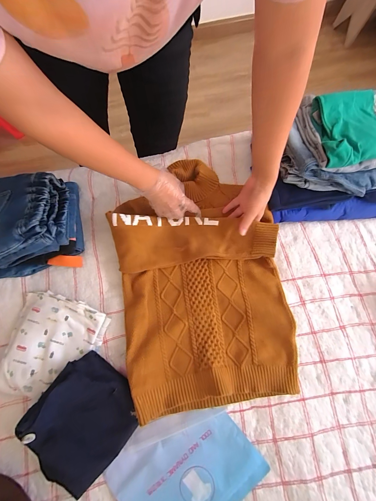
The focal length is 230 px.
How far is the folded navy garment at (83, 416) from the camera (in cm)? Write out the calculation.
Edges: (124, 376), (42, 472)
Actual size ≈ 24.5 cm
Apparent size = √((124 - 42)² + (472 - 376)²) = 126 px
Depth = focal length · actual size / apparent size = 230 · 24.5 / 126 = 44.7 cm
